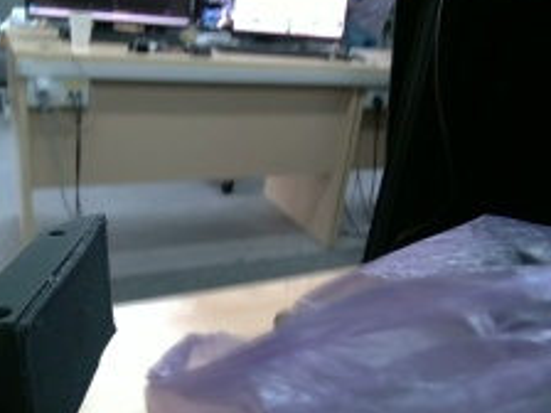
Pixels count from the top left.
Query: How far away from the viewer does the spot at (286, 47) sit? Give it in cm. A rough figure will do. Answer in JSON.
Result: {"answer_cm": 208}
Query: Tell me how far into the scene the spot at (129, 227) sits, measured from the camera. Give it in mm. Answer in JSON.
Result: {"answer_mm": 2161}
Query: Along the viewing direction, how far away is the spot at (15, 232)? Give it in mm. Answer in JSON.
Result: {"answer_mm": 1975}
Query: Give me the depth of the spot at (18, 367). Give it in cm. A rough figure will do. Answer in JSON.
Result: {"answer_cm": 6}
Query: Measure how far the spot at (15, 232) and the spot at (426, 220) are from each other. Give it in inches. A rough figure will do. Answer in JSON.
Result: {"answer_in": 59}
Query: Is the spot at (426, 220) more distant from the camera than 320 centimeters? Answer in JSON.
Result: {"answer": false}
